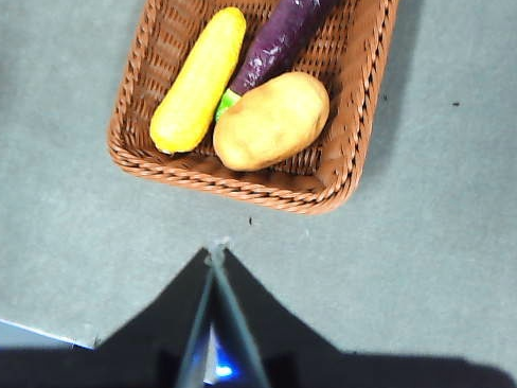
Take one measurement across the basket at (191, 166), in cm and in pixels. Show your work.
Actual size ≈ 19.5 cm
Edge pixels: (140, 15), (384, 68)
Size in pixels = sqrt((384 - 140)^2 + (68 - 15)^2) = 250 px
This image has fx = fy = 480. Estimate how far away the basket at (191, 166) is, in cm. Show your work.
Distance from the camera = focal length * actual size / size in pixels = 480 * 19.5 / 250 = 37.4 cm
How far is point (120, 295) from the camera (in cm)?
40.7
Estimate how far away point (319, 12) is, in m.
0.377
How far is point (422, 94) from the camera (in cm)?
38.6
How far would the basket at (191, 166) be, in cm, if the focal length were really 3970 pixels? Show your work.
Distance from the camera = focal length * actual size / size in pixels = 3970 * 19.5 / 250 = 309.7 cm
